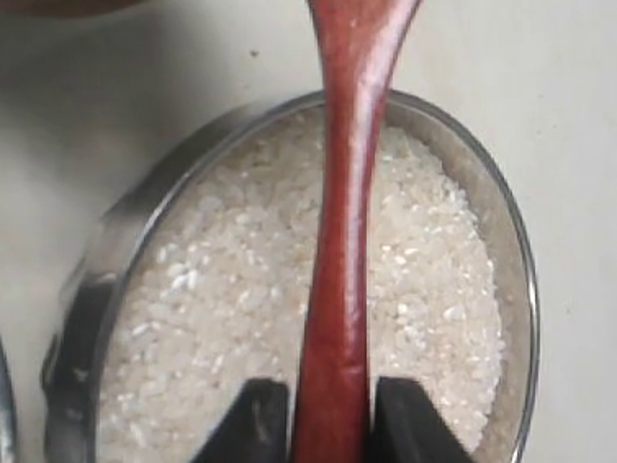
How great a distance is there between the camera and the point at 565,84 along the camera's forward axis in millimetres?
356

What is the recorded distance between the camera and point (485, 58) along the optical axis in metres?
0.319

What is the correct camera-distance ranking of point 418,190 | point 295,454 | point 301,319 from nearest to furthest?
point 295,454
point 301,319
point 418,190

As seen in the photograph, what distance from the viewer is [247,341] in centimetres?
17.2

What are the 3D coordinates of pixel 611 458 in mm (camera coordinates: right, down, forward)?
(149, 112, 396)

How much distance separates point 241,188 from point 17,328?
71mm

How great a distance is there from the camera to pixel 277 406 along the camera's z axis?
0.104 meters

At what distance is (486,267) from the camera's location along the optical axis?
0.228 metres

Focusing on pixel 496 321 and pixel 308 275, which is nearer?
pixel 308 275

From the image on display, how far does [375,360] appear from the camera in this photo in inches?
8.07

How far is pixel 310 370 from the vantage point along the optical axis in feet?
0.339

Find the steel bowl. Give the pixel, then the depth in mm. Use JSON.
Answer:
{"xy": [87, 337], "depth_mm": 148}

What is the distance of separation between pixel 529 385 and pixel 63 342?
0.135 meters

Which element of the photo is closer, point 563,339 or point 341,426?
point 341,426

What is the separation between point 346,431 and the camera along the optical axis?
101 millimetres

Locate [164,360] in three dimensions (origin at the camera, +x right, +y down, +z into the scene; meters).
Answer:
(-0.028, 0.025, 0.159)

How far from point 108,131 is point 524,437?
0.469 feet

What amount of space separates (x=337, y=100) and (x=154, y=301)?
0.065 meters

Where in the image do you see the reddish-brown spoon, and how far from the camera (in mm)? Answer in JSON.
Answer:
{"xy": [344, 175], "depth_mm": 109}
